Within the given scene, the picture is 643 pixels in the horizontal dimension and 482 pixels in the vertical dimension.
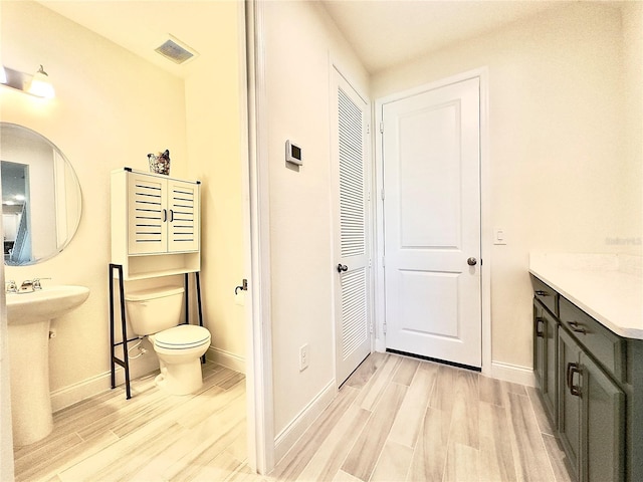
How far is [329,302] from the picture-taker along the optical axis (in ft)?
5.96

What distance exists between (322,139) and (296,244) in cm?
74

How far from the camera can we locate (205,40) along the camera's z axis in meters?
2.08

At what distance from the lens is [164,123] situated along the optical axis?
2.41 metres

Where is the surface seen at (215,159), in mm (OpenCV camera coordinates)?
(-929, -718, 2379)

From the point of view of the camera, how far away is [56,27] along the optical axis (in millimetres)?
1812

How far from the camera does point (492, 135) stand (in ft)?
6.66

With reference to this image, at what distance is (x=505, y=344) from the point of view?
2.02m

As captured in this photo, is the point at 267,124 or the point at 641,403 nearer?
the point at 641,403

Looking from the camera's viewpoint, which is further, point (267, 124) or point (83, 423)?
point (83, 423)

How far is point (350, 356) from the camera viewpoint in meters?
2.10

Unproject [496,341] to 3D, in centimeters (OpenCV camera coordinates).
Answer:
(132, 76, 205)

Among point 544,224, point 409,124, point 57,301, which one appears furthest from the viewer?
point 409,124

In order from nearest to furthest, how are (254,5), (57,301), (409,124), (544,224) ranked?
(254,5)
(57,301)
(544,224)
(409,124)

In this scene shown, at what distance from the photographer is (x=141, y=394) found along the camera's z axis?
1940 millimetres

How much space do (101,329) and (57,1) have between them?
7.22ft

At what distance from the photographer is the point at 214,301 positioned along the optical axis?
2426 mm

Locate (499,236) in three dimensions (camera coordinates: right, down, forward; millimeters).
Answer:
(1322, -34, 2012)

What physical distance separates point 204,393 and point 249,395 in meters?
0.94

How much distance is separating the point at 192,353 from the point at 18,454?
2.92ft

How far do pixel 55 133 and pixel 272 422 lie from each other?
2277 millimetres

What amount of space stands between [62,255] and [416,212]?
2620 mm

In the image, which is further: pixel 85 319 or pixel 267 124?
pixel 85 319
